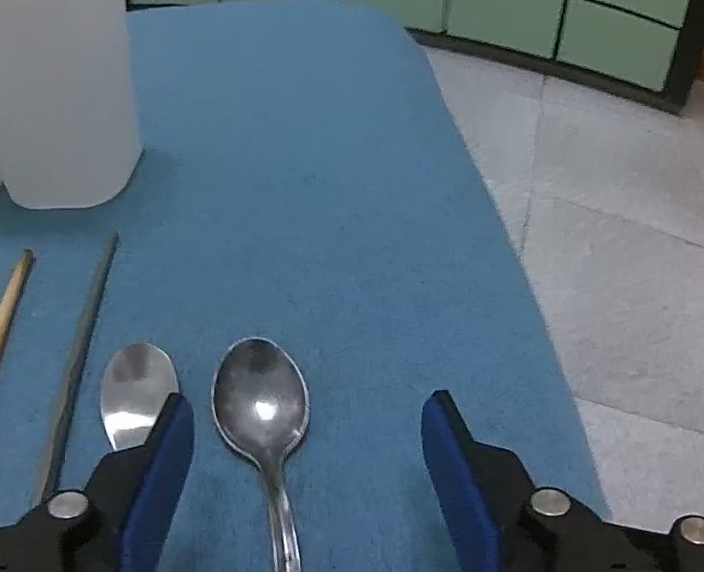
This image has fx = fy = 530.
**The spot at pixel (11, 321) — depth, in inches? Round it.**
Approximately 7 inches.

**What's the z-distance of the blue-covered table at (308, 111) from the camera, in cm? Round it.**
It's about 28 centimetres away.

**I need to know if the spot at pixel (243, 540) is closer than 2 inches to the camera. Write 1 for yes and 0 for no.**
0

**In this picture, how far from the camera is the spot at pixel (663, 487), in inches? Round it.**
It's about 26 inches away.

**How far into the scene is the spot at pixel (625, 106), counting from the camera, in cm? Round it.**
Its depth is about 142 centimetres.

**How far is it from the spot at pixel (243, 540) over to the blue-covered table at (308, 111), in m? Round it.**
About 0.22 metres.

